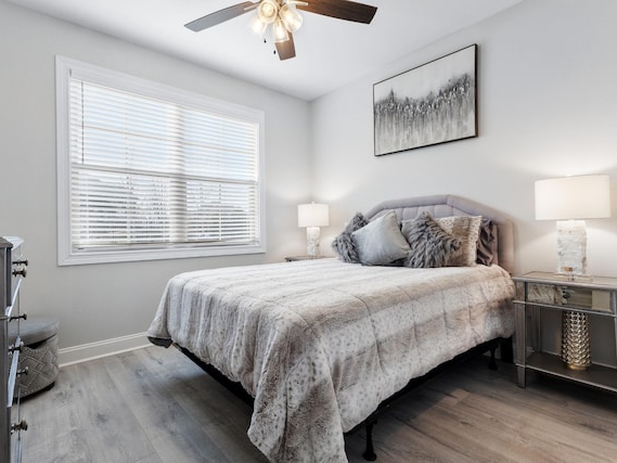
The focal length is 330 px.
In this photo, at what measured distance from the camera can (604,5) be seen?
2310mm

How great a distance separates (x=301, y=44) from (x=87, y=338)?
327cm

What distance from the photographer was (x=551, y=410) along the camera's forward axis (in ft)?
6.51

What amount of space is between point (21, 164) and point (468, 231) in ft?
11.5

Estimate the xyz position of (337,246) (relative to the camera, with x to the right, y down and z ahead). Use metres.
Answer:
(0.27, 0.14, 3.14)

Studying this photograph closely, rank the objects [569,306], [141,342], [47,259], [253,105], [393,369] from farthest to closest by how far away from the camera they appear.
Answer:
[253,105], [141,342], [47,259], [569,306], [393,369]

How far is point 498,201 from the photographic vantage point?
285 centimetres

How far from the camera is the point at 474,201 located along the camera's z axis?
2.99 meters

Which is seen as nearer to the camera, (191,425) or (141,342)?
(191,425)

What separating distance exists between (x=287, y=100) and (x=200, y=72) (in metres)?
1.23

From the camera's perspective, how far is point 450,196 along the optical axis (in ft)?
10.1

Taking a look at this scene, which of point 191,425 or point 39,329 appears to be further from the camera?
point 39,329

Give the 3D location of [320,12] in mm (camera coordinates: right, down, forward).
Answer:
(72, -1357, 2050)

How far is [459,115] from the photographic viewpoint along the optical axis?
3048 mm

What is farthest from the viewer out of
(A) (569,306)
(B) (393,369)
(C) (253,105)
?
(C) (253,105)

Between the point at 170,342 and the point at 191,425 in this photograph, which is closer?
the point at 191,425

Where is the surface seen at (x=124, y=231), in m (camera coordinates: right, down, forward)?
(-1.70, 0.00, 2.98)

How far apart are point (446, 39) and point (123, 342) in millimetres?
4062

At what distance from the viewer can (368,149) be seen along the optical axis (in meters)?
3.88

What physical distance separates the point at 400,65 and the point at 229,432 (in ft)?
11.7

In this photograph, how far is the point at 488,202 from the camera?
2908mm

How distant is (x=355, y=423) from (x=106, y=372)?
2.09 meters

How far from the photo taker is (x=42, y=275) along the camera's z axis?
8.29 feet
